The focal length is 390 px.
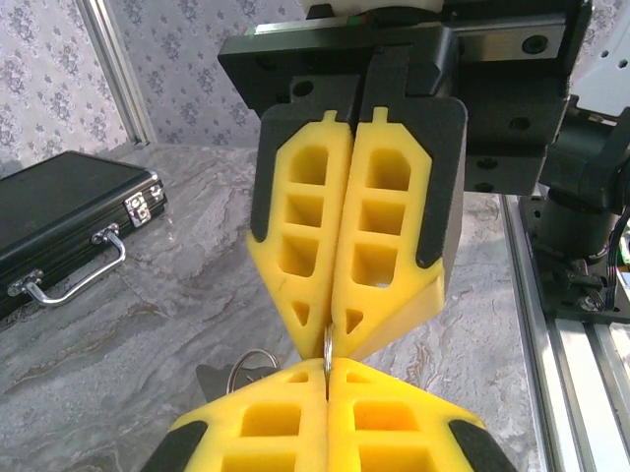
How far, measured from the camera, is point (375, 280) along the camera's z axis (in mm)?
105

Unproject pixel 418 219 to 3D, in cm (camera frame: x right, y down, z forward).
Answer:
(2.3, -0.4, 9.0)

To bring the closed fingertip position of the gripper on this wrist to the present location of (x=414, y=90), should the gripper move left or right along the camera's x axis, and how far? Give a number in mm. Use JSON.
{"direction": "right", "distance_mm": 22}

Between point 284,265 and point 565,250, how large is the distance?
37.0cm

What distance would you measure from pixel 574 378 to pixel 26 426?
1.385 feet

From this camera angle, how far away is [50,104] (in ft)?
2.176

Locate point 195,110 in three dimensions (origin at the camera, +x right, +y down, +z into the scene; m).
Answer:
(-0.258, -0.261, 0.796)

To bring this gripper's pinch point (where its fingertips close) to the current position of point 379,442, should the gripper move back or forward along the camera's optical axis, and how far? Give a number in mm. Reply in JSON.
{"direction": "back", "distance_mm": 35}

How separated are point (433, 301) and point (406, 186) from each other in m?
0.030

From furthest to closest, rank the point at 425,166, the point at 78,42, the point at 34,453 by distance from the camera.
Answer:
the point at 78,42, the point at 34,453, the point at 425,166

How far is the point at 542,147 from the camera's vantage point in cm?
12.1

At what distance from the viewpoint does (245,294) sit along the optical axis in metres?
0.394

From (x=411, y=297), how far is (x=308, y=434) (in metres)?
0.041

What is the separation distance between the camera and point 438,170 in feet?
0.292

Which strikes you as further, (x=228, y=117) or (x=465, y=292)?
(x=228, y=117)

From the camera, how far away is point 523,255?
0.407m

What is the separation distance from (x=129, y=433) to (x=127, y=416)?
1.5cm

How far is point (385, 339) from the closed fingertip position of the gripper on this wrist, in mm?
19

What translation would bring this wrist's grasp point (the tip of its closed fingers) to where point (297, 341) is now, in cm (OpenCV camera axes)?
(-0.7, -0.8, 0.5)

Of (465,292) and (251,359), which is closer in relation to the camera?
(251,359)

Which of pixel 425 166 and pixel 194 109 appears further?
pixel 194 109

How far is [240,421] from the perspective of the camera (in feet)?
0.220

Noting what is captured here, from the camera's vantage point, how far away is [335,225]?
9.8 cm

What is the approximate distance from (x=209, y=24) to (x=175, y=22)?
0.069 metres

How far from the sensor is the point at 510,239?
1.414 ft

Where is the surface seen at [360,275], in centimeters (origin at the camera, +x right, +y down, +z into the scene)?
(1.0, 1.0, 9.9)

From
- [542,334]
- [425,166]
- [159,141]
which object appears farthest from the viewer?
[159,141]
